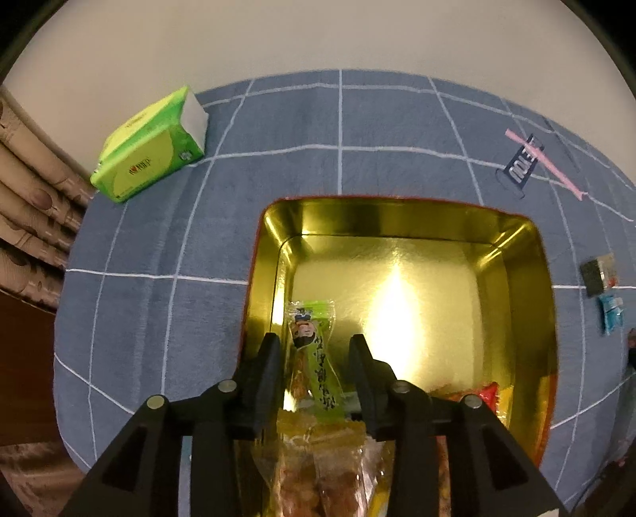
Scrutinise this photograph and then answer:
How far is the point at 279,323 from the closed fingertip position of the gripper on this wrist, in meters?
0.03

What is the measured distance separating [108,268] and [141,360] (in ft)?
0.38

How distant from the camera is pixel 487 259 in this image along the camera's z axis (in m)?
0.15

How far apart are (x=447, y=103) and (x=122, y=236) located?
40.9 centimetres

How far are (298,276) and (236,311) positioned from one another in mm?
50

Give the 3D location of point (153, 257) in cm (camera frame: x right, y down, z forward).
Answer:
(-14.6, -1.5, 18.9)

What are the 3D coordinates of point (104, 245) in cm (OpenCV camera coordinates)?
(-24.8, -3.4, 21.0)

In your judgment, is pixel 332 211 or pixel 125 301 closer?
pixel 332 211

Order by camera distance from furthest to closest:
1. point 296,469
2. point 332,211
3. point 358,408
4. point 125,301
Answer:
point 125,301, point 332,211, point 358,408, point 296,469

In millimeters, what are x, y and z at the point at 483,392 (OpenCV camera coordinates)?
(92, 64, 97)

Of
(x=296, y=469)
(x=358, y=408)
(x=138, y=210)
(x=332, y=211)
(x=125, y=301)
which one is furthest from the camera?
(x=138, y=210)

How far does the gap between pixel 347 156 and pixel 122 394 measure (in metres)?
0.30

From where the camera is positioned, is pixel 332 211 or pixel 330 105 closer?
pixel 332 211

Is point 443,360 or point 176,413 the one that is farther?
point 443,360

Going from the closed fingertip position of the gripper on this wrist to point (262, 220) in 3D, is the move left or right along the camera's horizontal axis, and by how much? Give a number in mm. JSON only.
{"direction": "left", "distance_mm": 27}

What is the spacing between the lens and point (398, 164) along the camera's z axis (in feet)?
0.61

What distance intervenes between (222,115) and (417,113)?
232 millimetres

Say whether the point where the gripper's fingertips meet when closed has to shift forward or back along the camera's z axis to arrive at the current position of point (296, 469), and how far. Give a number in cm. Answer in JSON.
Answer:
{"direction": "back", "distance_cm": 4.1}

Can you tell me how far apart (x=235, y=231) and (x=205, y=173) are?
3.31 inches

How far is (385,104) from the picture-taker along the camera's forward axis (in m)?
0.21

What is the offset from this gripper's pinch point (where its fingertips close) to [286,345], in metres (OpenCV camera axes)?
(-0.017, 0.010, 0.018)

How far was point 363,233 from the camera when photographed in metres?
0.16

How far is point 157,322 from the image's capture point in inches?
6.64

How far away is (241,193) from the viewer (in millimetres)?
195

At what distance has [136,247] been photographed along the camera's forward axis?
0.20 m

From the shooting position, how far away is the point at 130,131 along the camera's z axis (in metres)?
0.17

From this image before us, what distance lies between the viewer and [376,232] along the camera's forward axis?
0.16m
